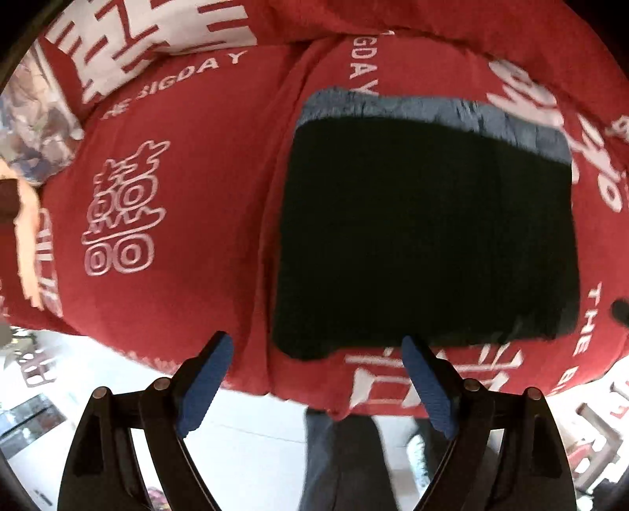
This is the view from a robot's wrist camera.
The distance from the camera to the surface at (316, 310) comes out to 155 millimeters.
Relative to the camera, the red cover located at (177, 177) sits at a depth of 232 millimeters.
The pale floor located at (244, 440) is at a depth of 788 millimeters.
